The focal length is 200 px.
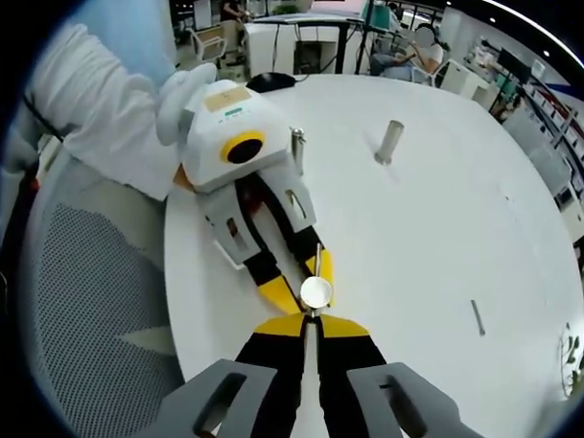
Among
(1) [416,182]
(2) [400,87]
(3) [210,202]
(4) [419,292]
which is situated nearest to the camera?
(3) [210,202]

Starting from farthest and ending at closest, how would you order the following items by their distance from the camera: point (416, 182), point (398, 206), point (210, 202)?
1. point (416, 182)
2. point (398, 206)
3. point (210, 202)

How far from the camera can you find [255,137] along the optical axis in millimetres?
104

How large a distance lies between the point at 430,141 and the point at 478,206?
6.01 inches

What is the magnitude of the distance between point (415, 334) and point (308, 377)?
110mm

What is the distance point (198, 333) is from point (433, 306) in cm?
23.7

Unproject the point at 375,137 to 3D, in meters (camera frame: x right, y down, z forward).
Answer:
(0.133, -0.134, 0.290)

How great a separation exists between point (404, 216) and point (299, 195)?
5.47 inches

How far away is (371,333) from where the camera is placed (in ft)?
0.500

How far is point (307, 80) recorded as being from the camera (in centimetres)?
41.3

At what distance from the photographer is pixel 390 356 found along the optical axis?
139 mm

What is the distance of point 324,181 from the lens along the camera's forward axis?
0.240m

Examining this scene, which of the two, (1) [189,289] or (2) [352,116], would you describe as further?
(2) [352,116]

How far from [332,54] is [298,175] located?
2124mm

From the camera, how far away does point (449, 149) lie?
291 mm

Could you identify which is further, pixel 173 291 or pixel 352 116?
pixel 352 116

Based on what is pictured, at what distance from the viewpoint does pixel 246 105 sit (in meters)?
0.093

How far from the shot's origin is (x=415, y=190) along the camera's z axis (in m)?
0.235

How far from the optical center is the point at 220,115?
9.0cm

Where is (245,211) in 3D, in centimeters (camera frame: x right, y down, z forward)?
(-3.7, -0.6, 15.9)

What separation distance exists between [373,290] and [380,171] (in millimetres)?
161

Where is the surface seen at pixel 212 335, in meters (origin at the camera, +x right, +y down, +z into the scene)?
(-0.075, 0.106, 0.153)

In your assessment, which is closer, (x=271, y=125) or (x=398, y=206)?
(x=271, y=125)
